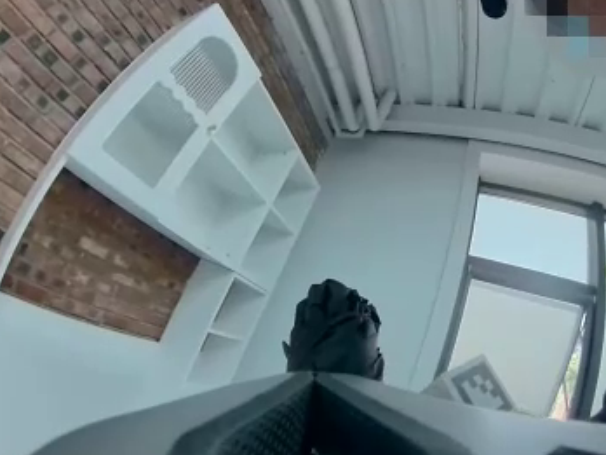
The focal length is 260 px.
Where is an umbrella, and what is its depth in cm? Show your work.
Pixel: (336, 328)
Endpoints: (293, 324), (378, 331)
Size in the image = sqrt((378 - 293)^2 + (331 - 324)^2) = 85 px
Physical size: about 8.0 cm
Distance = focal length * physical size / size in the image = 260 * 8.0 / 85 = 24.5 cm
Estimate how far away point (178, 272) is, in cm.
112.7
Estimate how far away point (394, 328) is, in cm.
127.3
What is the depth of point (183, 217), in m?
1.004
